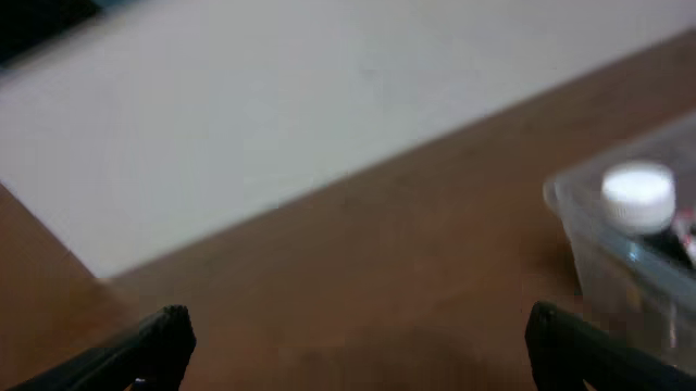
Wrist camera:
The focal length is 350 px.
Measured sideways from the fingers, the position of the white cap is 144 mm right.
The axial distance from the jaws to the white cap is 85 mm.
